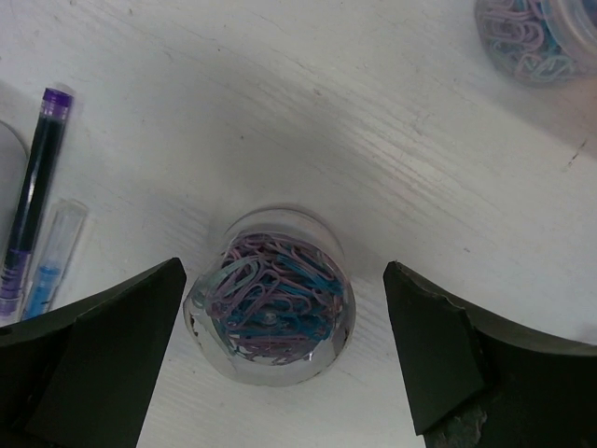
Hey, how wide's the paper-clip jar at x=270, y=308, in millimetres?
59 millimetres

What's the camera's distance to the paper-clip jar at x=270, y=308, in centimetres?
13.0 centimetres

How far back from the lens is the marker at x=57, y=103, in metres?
0.154 metres

